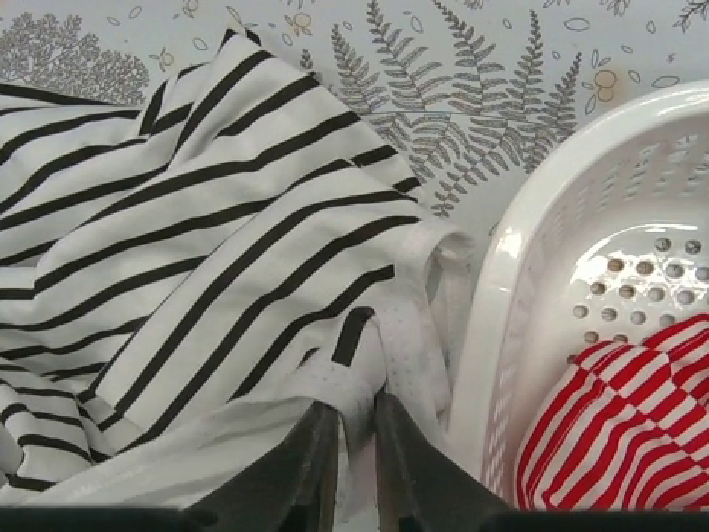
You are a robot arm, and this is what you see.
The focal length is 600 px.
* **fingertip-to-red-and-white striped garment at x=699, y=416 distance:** 0.145 meters
